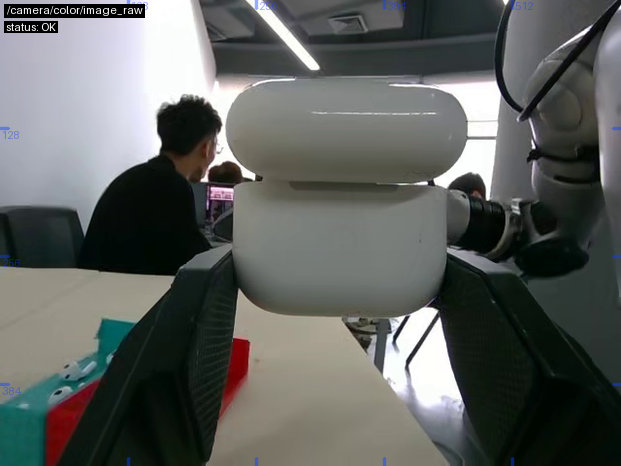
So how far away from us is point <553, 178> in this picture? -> 326 mm.
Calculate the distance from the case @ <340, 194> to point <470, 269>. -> 33 mm.
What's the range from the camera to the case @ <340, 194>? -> 87 mm.
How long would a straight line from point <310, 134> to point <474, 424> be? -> 66 mm.
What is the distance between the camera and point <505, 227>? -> 349 mm.
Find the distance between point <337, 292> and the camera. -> 87 mm.
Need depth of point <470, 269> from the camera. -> 81 mm.
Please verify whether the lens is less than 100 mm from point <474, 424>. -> Yes.
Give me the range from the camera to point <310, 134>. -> 75 mm.
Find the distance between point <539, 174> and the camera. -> 342 mm.
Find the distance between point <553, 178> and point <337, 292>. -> 321 mm.
